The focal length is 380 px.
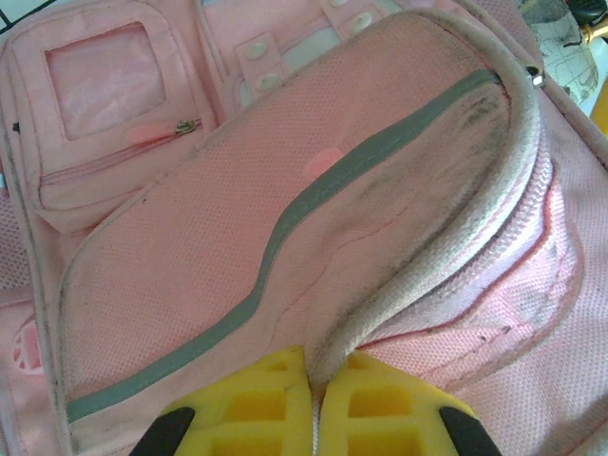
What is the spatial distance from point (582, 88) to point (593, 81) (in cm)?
1.3

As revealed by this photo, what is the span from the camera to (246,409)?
0.07m

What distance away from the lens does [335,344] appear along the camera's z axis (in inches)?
3.09

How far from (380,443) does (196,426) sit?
29 millimetres

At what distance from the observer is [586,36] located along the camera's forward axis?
30.8 centimetres

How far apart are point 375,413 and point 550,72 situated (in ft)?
1.04

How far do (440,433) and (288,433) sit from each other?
23mm

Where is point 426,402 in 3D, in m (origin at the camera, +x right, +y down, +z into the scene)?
(0.022, 0.030, 0.066)

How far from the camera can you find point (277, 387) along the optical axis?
0.236 feet

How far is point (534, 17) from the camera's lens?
0.28 m

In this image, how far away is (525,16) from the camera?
0.924 ft

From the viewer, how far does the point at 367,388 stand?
2.84 inches

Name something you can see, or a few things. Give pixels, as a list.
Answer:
- grey strip (304,202)
- small window pocket (100,81)

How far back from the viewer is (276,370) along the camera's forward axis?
0.08m

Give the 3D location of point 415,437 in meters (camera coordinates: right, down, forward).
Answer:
(0.018, 0.032, 0.058)
